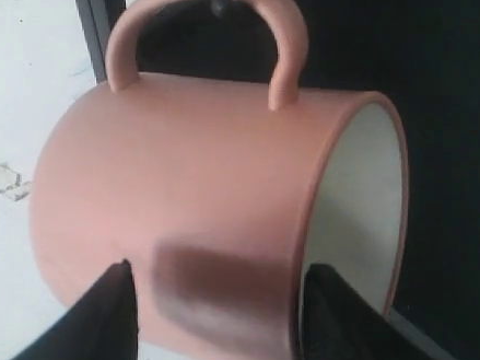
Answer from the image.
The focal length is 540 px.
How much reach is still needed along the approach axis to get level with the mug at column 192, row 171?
22 mm

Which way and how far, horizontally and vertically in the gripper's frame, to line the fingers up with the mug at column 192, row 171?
Left by 7 mm, up by 23 mm

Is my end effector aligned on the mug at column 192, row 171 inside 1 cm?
No

